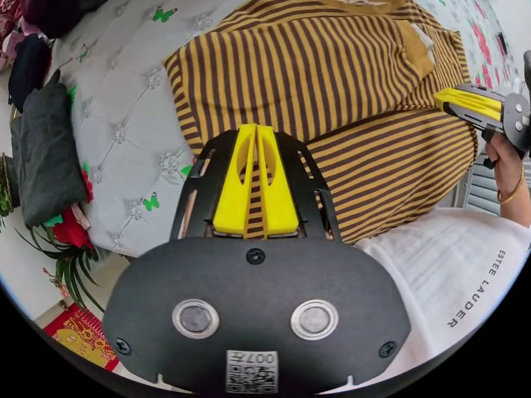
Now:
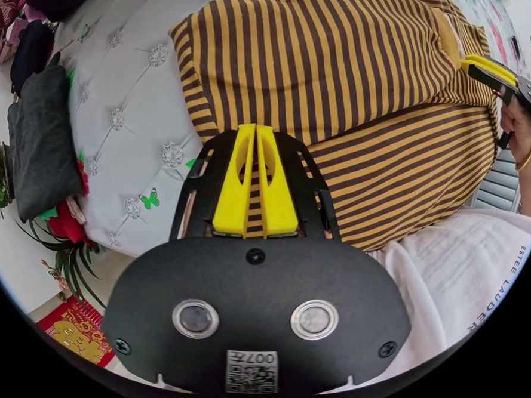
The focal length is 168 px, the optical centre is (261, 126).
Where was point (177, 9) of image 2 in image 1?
[168, 38]
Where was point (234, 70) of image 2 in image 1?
[216, 94]
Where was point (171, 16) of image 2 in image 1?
[163, 44]
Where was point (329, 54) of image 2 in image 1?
[294, 76]
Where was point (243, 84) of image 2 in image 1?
[223, 105]
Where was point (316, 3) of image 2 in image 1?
[284, 31]
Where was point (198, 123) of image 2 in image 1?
[189, 138]
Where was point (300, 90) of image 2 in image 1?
[271, 109]
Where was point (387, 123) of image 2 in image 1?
[348, 132]
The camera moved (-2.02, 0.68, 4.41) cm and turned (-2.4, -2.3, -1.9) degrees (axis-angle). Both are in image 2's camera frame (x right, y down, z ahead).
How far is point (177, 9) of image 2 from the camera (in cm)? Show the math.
Match in image 1: (168, 38)
Lens distortion: too large to triangulate
Estimated depth ≈ 19.7 cm
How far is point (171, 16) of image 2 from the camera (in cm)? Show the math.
Match in image 1: (163, 44)
Lens distortion: too large to triangulate
Estimated depth ≈ 19.7 cm
